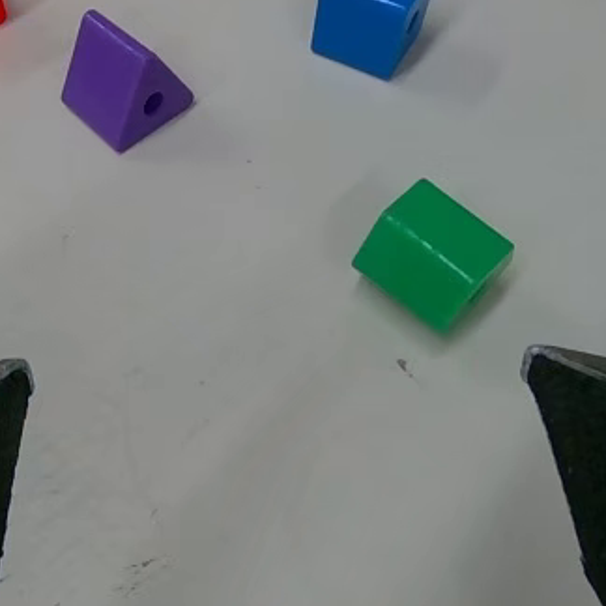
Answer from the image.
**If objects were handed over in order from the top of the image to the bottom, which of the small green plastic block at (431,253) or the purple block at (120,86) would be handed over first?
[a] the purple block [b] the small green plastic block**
[a]

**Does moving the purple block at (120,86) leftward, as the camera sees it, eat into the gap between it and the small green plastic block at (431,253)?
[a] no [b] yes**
[a]

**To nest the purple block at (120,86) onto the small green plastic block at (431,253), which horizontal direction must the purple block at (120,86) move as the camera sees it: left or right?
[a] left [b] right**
[b]

